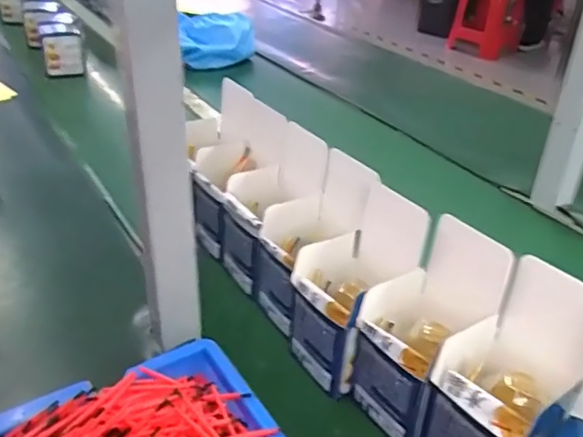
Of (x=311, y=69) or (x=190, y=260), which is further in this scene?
(x=311, y=69)

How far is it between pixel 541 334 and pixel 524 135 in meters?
0.71

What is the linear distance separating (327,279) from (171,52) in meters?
0.27

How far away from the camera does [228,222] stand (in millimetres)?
694

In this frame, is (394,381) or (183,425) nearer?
(183,425)

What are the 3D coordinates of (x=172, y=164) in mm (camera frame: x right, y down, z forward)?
(-99, -45, 480)

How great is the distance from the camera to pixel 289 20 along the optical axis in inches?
71.21

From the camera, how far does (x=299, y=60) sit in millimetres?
1474

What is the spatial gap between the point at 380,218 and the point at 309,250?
0.08 meters

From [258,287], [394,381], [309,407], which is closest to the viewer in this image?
[394,381]

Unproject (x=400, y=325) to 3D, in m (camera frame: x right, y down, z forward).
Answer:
(0.105, 0.102, 0.553)

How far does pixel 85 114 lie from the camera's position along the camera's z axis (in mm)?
1395

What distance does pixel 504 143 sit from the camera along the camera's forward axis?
3.480ft

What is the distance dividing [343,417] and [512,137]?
71.7 cm

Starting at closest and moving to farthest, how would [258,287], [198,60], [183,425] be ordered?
[183,425] < [258,287] < [198,60]

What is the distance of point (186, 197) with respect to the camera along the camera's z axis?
0.50m

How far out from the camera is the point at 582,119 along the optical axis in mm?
780

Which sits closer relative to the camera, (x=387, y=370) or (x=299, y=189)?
(x=387, y=370)

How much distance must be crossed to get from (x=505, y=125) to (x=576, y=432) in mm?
778

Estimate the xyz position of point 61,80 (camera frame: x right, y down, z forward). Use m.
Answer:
(-0.544, -0.326, 1.364)

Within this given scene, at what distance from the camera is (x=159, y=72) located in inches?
17.13

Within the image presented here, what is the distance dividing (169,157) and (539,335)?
0.33 metres

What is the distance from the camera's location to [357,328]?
1.705ft
